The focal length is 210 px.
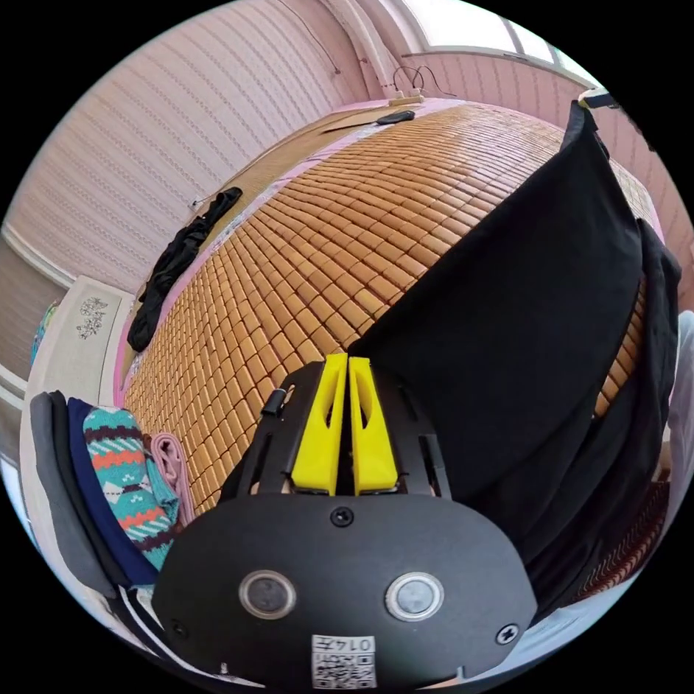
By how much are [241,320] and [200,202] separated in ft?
5.330

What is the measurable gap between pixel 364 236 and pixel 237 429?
0.364m

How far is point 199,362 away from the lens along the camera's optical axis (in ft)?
1.219

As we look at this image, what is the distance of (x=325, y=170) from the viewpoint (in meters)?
0.488

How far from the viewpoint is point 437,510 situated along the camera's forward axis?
4.4 cm

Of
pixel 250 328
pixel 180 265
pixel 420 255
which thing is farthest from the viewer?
pixel 180 265

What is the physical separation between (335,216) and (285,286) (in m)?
0.178

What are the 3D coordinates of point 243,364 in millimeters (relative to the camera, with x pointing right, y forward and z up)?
(-168, 313, -27)

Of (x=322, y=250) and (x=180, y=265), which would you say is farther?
(x=180, y=265)

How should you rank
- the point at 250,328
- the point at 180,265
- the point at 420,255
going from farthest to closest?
the point at 180,265 → the point at 250,328 → the point at 420,255

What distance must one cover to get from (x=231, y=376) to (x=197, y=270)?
512mm

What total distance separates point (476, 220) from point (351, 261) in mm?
211

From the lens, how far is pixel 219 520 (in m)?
0.039

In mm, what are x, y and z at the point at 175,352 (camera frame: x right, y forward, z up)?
(-459, 444, -11)

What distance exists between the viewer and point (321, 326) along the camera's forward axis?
0.925ft

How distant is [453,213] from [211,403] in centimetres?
52.6

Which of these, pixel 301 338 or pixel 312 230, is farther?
pixel 312 230

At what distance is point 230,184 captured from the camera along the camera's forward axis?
101.6 centimetres

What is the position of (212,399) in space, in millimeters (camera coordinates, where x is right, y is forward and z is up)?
(-240, 317, -92)

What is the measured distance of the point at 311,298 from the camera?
1.011ft

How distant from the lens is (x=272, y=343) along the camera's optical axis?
30.4 centimetres

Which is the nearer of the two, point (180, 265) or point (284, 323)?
point (284, 323)

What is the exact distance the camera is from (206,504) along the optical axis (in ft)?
0.815
